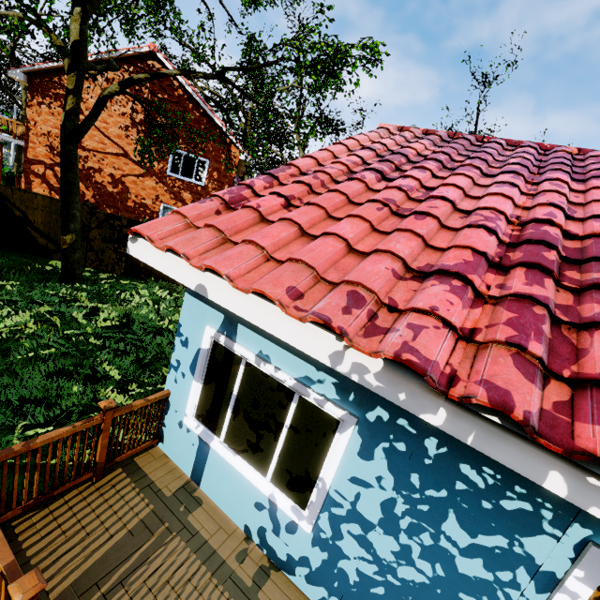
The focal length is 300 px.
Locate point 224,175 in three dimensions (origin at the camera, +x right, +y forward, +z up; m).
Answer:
(-4.30, 17.11, 7.08)

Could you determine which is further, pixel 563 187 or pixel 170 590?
pixel 563 187

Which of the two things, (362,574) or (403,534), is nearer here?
(403,534)

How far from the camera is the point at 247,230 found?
3160 millimetres

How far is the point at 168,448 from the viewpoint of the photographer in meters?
4.17

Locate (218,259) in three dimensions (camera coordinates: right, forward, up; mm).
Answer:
(-696, 2574, 350)

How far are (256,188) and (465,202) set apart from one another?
260 centimetres

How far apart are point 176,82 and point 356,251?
1772cm

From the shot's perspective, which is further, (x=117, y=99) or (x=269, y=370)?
(x=117, y=99)

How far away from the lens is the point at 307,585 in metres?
3.10

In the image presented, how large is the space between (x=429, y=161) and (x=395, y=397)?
4043mm

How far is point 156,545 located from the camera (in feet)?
10.3

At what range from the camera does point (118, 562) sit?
9.55 feet

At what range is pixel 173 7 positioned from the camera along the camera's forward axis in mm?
15055

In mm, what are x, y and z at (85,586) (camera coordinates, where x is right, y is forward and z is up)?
(-1916, 2684, -2562)

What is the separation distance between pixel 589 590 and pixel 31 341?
29.7 feet

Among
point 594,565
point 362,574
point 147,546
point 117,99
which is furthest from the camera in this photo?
point 117,99

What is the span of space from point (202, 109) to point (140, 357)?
14.2 m

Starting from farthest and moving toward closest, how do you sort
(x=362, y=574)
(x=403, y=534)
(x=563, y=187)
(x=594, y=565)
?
(x=563, y=187)
(x=362, y=574)
(x=403, y=534)
(x=594, y=565)

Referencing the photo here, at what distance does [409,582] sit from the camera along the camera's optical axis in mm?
2555

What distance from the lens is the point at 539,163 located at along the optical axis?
4824 millimetres

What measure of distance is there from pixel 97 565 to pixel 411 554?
290 cm

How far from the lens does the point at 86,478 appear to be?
3451mm
